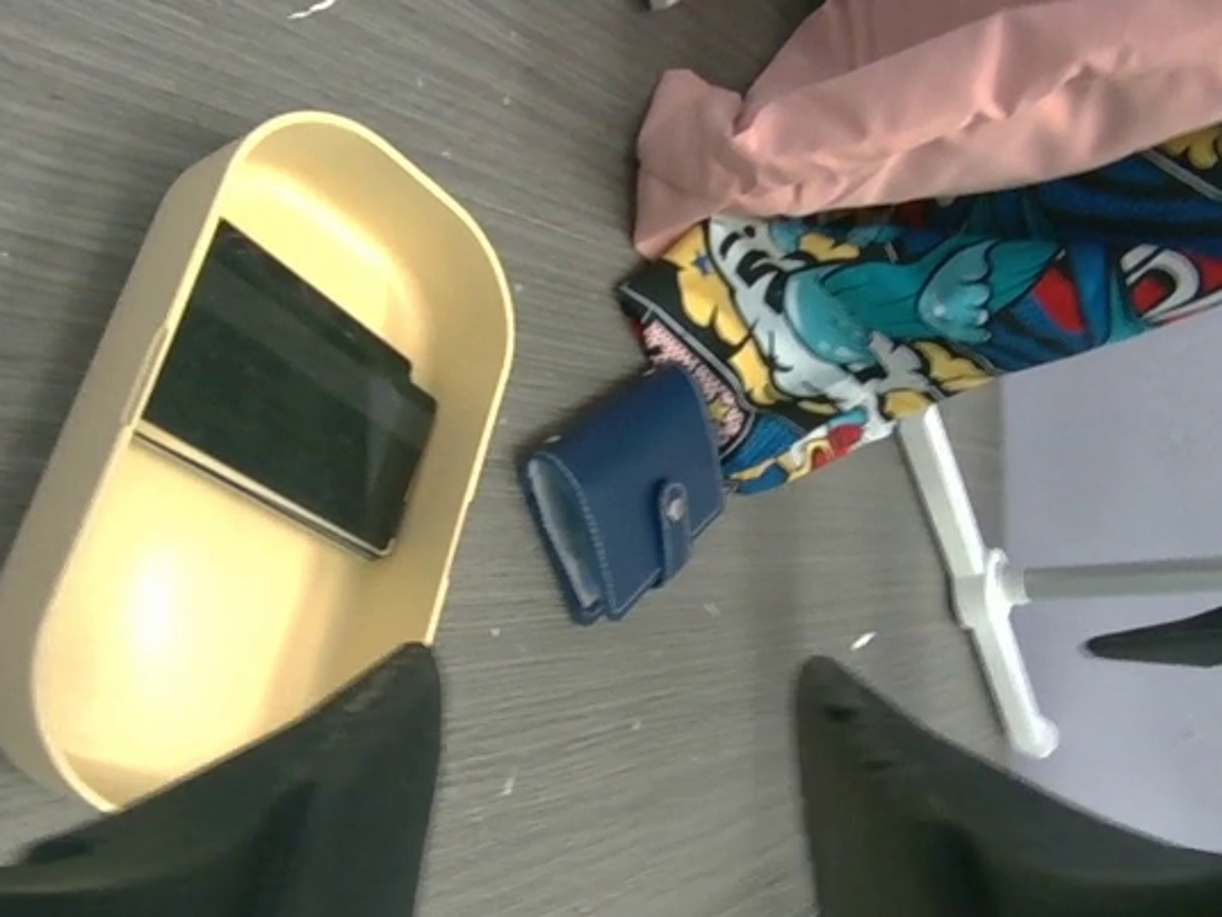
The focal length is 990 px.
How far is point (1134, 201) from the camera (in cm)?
38.6
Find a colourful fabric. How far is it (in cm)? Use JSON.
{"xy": [846, 315], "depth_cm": 47.0}
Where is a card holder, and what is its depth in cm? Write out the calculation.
Pixel: (625, 471)
Opposite edges: (596, 405), (666, 583)
Size in the image = √((666 - 596)² + (583 - 405)²) = 191 px
Physical size ≈ 7.9 cm
Depth = focal length · physical size / size in the image = 990 · 7.9 / 191 = 40.9 cm
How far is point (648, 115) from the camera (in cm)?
43.8
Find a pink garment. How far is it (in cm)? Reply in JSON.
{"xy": [933, 92], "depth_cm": 33.5}
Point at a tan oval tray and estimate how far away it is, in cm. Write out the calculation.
Pixel: (183, 617)
Opposite edges: (75, 400), (450, 561)
Size in the image = √((450 - 75)² + (561 - 400)²) = 408 px
Physical size ≈ 10.5 cm
Depth = focal length · physical size / size in the image = 990 · 10.5 / 408 = 25.5 cm
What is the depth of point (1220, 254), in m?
0.369
